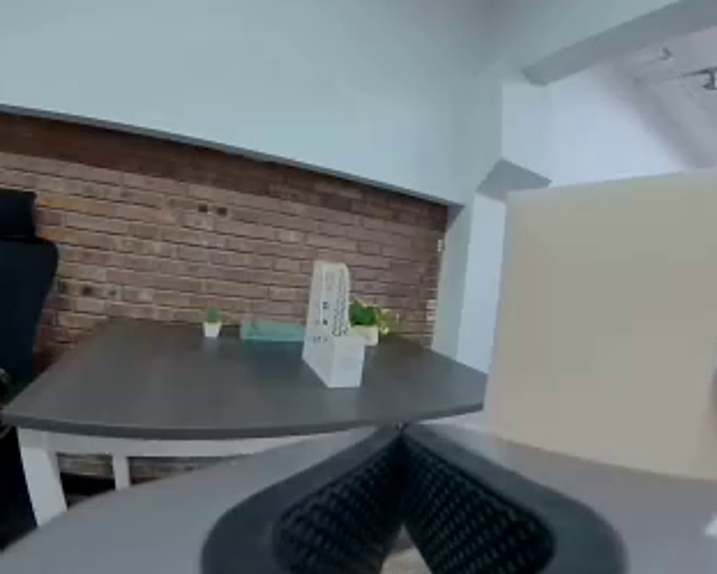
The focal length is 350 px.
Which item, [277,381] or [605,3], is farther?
[605,3]

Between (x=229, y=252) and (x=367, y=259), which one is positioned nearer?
(x=229, y=252)

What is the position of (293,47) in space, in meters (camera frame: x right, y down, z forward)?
(-0.282, -0.945, 1.207)

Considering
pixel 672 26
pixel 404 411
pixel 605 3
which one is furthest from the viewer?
pixel 605 3

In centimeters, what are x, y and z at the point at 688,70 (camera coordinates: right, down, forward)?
(299.6, -199.0, 199.1)

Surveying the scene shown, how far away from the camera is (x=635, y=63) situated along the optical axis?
7.256ft

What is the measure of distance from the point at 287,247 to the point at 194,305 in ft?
1.390

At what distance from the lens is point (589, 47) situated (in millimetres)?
1185

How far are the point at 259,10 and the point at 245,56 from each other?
222mm

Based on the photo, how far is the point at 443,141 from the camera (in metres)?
1.543

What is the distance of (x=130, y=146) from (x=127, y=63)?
0.969ft

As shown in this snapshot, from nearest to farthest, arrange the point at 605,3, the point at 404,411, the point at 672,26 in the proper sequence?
the point at 404,411 → the point at 672,26 → the point at 605,3

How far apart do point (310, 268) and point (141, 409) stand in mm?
950

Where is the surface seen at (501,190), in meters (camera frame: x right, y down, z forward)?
(0.707, -0.483, 1.591)

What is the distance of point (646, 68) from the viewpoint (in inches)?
86.83

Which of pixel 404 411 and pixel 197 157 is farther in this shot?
pixel 197 157

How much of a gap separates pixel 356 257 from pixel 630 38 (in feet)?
5.327

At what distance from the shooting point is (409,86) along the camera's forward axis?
143.4cm

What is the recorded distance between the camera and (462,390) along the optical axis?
0.931m

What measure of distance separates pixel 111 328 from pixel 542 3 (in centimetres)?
239.9

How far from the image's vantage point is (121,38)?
0.947 meters

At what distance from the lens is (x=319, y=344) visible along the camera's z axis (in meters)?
0.956

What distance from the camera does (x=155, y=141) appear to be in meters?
1.164
